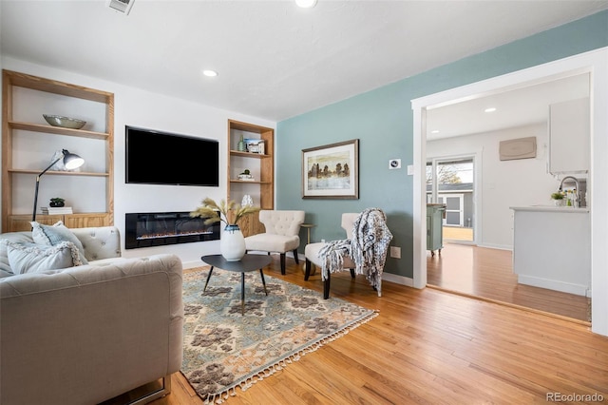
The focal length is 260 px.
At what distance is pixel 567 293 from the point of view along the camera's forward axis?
2.77 metres

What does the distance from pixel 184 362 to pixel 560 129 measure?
3999 millimetres

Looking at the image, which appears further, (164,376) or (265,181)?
(265,181)

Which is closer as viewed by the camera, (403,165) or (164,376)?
(164,376)

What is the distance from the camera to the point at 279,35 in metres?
2.26

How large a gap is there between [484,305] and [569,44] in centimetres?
232

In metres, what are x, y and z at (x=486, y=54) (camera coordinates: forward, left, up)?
(2.50, -1.75, 1.41)

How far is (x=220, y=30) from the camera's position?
2205 mm

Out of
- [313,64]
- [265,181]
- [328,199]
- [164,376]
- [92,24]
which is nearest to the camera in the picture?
[164,376]

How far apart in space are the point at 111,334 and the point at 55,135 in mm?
3119

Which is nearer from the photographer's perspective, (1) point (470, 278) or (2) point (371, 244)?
(2) point (371, 244)

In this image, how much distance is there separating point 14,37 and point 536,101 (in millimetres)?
6270

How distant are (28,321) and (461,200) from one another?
7.39m

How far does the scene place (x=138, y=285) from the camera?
117cm

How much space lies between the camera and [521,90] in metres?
3.57

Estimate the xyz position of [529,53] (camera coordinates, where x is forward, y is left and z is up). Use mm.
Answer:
(2273, -1963, 1293)

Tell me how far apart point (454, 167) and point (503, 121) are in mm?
1591

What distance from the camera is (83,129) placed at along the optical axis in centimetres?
312

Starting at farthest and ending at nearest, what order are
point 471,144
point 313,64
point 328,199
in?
point 471,144 → point 328,199 → point 313,64

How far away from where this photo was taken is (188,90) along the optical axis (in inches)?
136

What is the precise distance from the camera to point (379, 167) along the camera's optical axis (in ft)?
11.1

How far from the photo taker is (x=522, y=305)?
96.2 inches

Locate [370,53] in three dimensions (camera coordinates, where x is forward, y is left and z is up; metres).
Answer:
(2.54, -0.64, 1.45)
